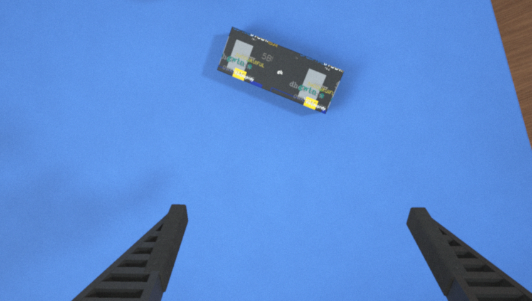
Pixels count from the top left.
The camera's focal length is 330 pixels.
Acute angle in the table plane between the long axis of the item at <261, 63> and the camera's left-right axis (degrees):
22
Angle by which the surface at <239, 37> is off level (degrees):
0
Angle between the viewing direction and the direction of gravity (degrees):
13
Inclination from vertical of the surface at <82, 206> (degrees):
90
